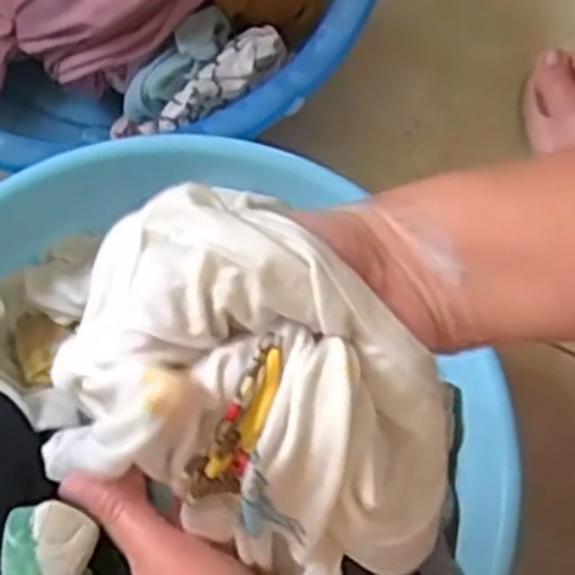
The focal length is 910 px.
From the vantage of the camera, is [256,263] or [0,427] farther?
[0,427]

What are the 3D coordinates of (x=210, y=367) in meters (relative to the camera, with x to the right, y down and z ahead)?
(-0.024, 0.025, 0.282)

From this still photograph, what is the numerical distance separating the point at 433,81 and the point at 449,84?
0.040 ft

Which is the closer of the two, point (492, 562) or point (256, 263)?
point (256, 263)

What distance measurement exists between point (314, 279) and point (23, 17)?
1.215 feet

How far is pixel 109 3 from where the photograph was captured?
0.532m

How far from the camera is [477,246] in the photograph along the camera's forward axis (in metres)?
0.298

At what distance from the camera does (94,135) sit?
0.648 meters

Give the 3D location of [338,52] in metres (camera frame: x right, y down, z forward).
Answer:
(0.031, -0.142, 0.546)

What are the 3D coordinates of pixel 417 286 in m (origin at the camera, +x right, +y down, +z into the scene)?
(0.043, 0.000, 0.303)

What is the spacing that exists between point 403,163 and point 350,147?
3.9 centimetres

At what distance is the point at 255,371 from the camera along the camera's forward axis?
0.280 metres

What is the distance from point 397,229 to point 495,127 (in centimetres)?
39.0

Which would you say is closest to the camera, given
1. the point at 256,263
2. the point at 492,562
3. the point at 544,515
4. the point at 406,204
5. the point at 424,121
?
the point at 256,263

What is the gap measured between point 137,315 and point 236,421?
4.5 cm

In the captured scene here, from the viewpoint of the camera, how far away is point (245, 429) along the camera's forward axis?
278mm

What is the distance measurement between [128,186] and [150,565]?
228 millimetres

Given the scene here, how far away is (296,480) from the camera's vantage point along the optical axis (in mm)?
282

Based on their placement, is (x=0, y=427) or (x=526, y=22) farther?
(x=526, y=22)

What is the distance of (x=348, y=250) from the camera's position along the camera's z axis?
292mm

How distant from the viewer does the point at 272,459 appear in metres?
0.278

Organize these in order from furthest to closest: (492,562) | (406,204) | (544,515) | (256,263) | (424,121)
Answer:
(424,121), (544,515), (492,562), (406,204), (256,263)

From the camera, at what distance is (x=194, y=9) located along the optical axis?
55.2 cm
